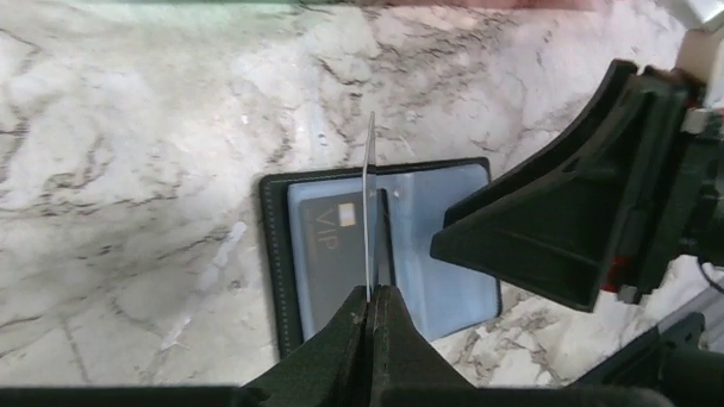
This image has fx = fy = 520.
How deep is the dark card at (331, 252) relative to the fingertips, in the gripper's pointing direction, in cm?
7.2 cm
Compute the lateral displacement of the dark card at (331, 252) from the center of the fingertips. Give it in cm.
left by 2.4 cm
